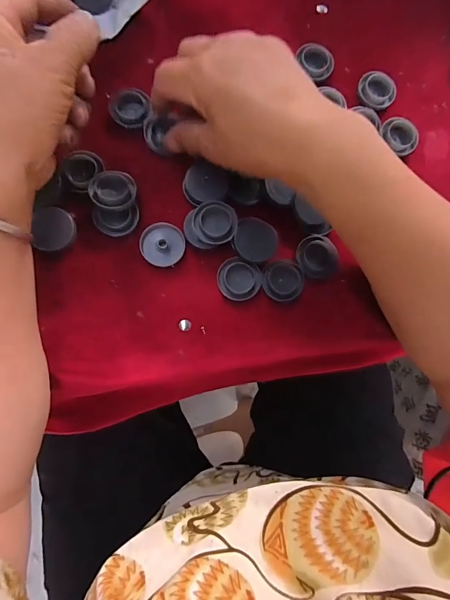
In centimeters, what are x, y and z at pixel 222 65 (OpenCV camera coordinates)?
(-0.1, -13.4, 19.4)

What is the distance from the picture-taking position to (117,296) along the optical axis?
25.7cm

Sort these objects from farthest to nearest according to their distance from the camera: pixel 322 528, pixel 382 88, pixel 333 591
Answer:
pixel 382 88 > pixel 322 528 > pixel 333 591

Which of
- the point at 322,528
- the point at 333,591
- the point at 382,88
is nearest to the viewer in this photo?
the point at 333,591

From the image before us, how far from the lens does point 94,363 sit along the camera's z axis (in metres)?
0.25

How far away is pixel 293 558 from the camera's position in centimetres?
22.3

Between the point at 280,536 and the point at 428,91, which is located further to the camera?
the point at 428,91

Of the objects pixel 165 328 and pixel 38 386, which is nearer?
pixel 38 386

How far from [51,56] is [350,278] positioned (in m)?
0.24

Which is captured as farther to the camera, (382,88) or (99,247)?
(382,88)

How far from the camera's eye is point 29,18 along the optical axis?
0.20 meters

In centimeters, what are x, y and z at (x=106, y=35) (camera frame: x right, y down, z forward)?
(-9.9, -22.0, 28.3)

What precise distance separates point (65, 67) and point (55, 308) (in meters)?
0.15

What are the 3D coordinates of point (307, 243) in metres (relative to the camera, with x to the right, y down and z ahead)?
(0.066, -0.045, 0.269)

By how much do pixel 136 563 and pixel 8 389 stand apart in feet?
0.46

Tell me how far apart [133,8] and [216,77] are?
0.16 metres

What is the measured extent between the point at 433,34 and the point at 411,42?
0.079 ft

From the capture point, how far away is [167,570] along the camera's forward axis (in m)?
0.21

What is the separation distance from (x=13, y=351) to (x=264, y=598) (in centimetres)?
21.2

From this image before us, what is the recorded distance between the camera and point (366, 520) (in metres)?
0.22

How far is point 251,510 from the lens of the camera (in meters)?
0.24

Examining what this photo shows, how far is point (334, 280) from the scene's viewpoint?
27.3 centimetres

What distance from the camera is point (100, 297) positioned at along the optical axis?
0.25m
